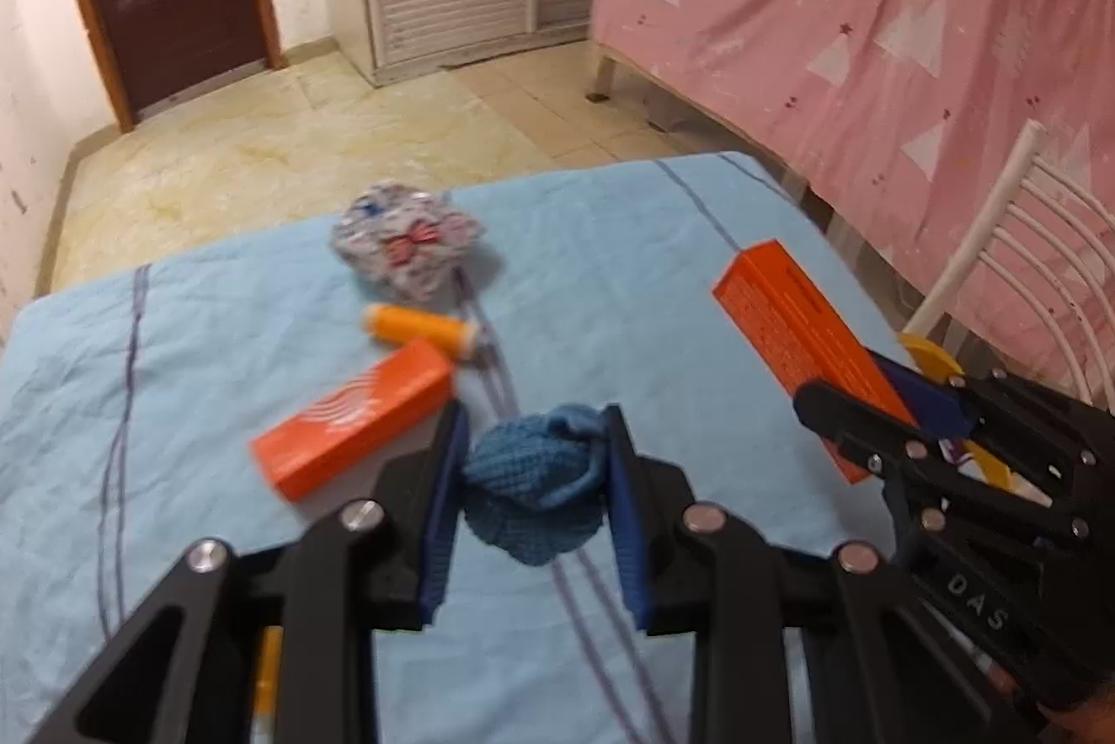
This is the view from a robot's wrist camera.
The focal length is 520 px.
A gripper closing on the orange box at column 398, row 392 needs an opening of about 29 millimeters.
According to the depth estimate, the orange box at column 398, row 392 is 206 millimeters from the camera.
